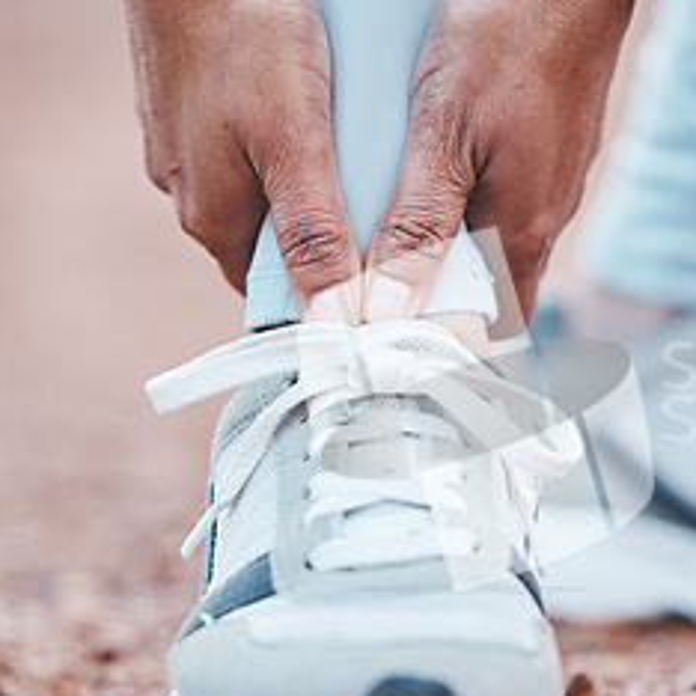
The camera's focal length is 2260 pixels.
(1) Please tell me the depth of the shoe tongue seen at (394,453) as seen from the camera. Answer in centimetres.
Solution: approx. 53.9 cm
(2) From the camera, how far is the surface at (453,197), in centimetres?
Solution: approx. 55.2 cm
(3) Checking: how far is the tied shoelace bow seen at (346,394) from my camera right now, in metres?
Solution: approx. 0.545 m
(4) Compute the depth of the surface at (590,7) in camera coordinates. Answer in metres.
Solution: approx. 0.557 m
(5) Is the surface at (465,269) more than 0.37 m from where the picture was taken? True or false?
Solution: true
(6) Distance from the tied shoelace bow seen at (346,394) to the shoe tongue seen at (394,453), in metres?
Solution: approx. 0.020 m
